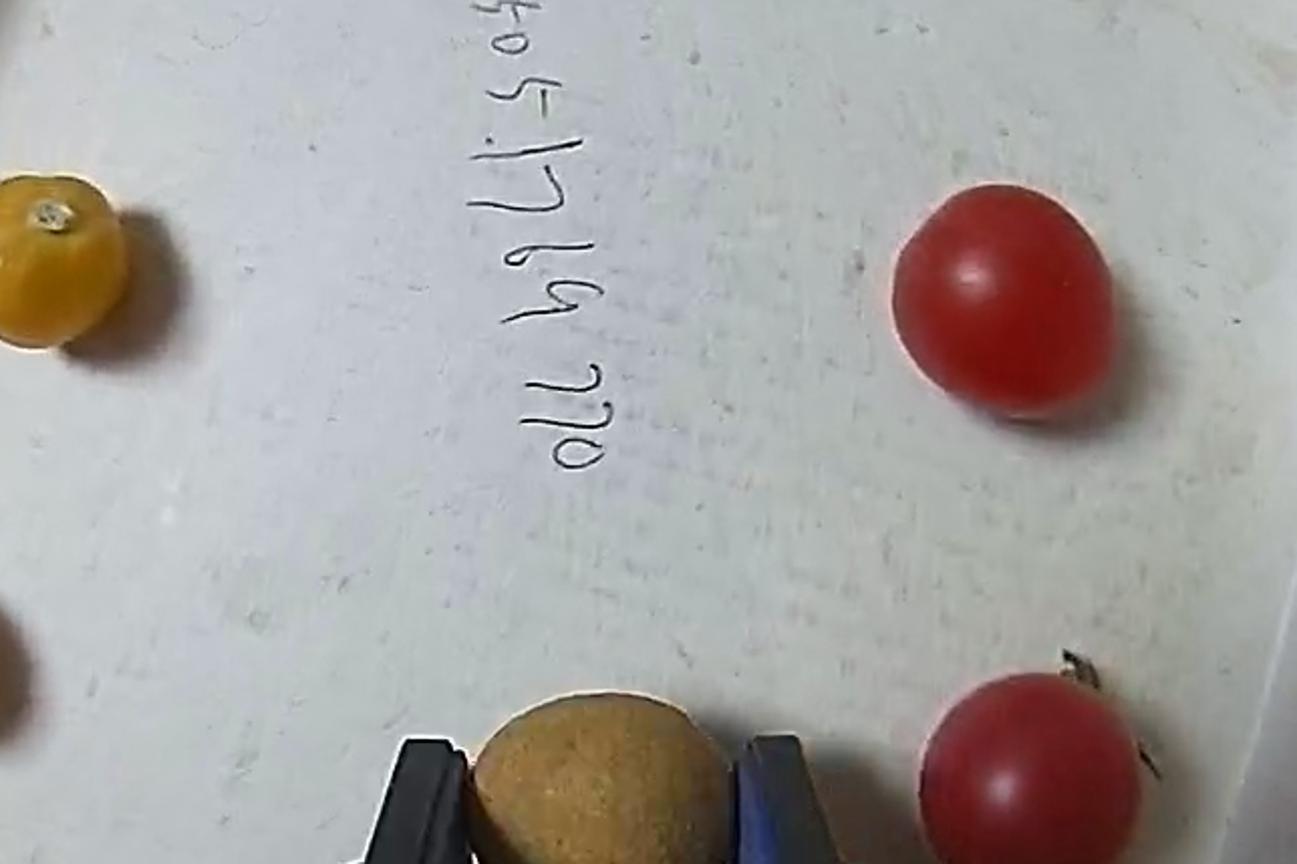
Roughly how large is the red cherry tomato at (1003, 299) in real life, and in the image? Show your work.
Real size ≈ 2.3 cm
Endpoints: (1003, 184), (1003, 413)
Apparent size = 413 - 184 = 229 px
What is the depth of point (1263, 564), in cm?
12.2
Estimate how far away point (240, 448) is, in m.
0.145
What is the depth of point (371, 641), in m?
0.140
